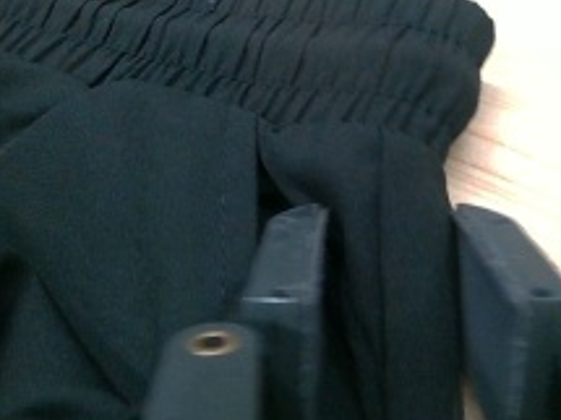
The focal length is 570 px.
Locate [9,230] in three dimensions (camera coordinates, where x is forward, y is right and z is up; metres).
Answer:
(0.125, -0.056, -0.004)

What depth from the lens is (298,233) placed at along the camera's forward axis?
9.2 cm

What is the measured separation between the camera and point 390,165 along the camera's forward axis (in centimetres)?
9.6

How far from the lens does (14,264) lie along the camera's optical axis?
11.7cm

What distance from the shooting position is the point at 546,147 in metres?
0.130

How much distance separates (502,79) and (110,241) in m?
0.103

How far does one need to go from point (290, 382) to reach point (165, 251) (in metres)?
0.041

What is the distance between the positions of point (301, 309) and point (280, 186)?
0.042 m

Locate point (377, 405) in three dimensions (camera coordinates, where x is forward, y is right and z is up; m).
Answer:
(0.083, 0.014, -0.029)

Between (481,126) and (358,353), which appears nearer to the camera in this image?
(358,353)

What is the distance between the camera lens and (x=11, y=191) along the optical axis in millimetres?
127

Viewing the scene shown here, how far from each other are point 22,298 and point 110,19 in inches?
3.57

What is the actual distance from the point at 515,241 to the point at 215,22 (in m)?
0.106

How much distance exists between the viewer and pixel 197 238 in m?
0.105

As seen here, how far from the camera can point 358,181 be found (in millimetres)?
97

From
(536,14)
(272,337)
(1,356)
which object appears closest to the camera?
(272,337)

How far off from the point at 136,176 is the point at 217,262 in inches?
1.26

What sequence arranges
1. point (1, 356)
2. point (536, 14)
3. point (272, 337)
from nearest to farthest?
1. point (272, 337)
2. point (1, 356)
3. point (536, 14)

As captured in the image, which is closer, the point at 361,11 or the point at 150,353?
the point at 150,353

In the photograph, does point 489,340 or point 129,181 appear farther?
point 129,181

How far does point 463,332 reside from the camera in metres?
0.087

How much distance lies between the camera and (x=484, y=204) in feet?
0.415

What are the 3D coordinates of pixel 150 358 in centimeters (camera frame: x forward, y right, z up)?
(9.7, -2.1, -2.5)
